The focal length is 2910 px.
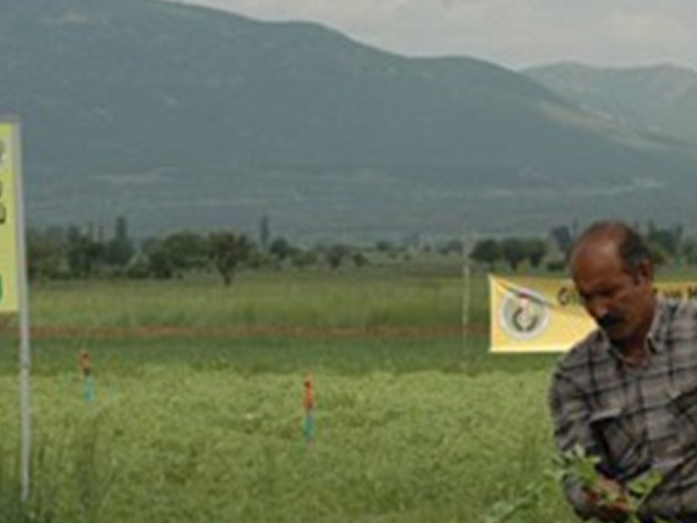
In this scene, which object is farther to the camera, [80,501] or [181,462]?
[181,462]

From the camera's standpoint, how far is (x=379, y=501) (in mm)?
19912

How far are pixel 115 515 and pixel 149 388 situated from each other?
1977cm

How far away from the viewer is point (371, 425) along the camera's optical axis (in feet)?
93.3

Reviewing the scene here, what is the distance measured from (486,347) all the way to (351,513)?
41.1 m

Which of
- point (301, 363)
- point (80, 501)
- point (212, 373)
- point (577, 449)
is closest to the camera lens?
point (577, 449)

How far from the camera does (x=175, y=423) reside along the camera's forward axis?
1117 inches

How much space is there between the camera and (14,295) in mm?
18707

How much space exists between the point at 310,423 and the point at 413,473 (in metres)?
5.26

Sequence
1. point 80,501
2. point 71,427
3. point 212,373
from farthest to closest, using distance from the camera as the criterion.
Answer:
point 212,373, point 71,427, point 80,501

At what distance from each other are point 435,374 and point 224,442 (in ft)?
54.3

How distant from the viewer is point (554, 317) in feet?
131

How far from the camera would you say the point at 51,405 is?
33.9m

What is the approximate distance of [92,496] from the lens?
1872 cm

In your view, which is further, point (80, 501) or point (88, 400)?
point (88, 400)

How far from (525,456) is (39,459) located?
415 centimetres

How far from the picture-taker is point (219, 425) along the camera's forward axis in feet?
94.4

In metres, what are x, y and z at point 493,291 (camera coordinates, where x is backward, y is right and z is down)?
(-39.56, 1.97, 0.41)

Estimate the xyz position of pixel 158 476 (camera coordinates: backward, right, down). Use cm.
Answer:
(-2183, -143, 162)

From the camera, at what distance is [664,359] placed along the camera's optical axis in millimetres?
6953

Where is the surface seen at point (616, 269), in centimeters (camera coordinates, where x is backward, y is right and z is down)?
(-684, 63, 2)

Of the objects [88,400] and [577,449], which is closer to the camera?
[577,449]

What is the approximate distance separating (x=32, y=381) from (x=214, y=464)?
1962 centimetres
